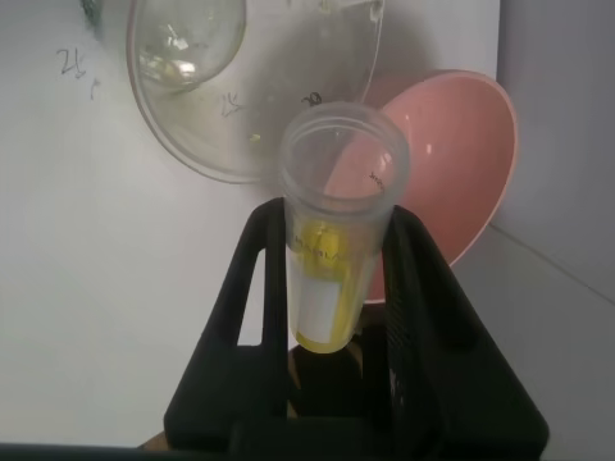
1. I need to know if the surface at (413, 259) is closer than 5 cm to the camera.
no
